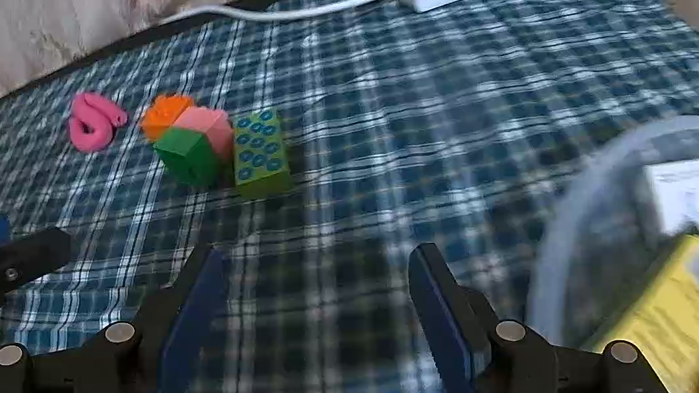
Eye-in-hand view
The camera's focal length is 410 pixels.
Which side is the green studded brick near (262, 171) on compared to the blue checked cloth near (445, 126) in the image, right or left? left
Do you think the green studded brick near (262, 171) is too wide for the gripper fingers if they open to 5 centimeters? (Y/N) N
